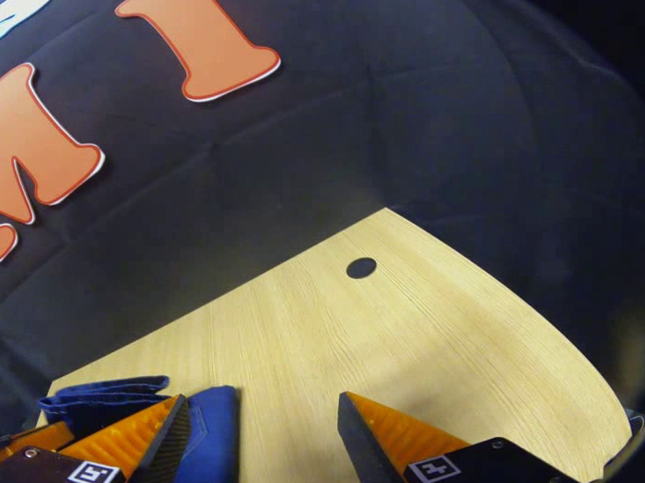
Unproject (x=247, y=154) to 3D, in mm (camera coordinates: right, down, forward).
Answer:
(-112, -161, 442)

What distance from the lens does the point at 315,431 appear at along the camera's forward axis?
282 millimetres

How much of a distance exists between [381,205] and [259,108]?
0.313 m

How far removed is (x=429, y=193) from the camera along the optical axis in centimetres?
59.5

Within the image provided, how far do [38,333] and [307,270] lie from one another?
683 mm

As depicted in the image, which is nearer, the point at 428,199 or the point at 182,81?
the point at 182,81

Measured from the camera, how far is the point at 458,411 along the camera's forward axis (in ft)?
0.811

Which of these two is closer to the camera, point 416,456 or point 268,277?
point 416,456

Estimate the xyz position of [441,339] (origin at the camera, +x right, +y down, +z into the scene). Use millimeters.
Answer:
(158, 132, 336)

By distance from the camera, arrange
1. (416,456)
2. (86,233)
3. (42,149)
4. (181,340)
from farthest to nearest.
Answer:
1. (181,340)
2. (86,233)
3. (42,149)
4. (416,456)

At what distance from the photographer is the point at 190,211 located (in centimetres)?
45.6

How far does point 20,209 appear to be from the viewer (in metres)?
0.307

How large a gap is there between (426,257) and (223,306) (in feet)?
1.309

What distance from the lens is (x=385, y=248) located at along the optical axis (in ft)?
1.700

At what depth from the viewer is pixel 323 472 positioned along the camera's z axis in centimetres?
23.0

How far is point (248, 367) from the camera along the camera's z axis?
0.407 meters

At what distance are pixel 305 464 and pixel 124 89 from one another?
614 millimetres

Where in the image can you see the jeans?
(213, 454)
